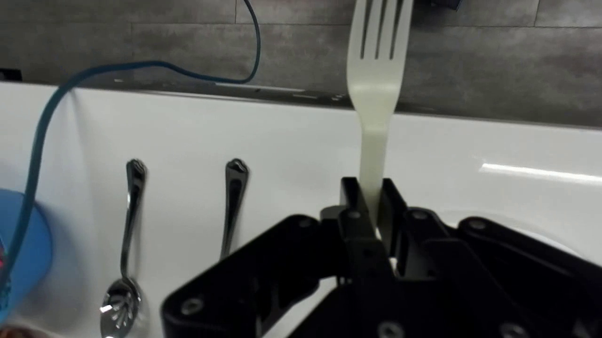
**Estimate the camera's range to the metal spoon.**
The distance from the camera to the metal spoon is 38.1 cm.

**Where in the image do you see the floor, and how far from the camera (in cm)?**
x=301, y=51, 118.2 cm

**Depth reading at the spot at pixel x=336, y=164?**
Looking through the camera, the spot at pixel x=336, y=164 is about 29.9 cm away.

